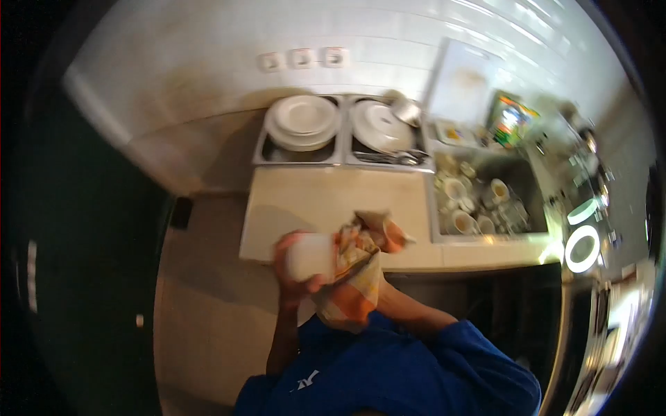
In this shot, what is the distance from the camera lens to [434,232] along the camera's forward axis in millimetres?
557

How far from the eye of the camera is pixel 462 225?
2.016 ft

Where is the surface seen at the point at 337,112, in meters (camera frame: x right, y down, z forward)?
(0.005, -0.329, 0.642)

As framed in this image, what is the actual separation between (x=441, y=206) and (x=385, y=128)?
1.062 ft

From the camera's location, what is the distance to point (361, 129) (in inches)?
24.03

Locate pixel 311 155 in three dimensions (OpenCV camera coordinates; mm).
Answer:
(-83, -193, 690)

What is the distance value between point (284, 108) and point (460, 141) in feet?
2.00

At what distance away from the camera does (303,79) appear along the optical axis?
62.7 centimetres

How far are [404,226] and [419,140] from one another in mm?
334

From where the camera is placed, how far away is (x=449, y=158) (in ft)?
2.68

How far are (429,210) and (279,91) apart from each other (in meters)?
0.67

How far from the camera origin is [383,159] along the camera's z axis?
58.9 centimetres

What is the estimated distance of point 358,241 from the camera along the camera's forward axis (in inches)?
13.06

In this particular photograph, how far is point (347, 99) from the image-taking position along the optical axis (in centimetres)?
67.4

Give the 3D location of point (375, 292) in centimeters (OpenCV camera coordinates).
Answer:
(6.0, 12.1, 30.8)

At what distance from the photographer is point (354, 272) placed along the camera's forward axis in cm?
30.7
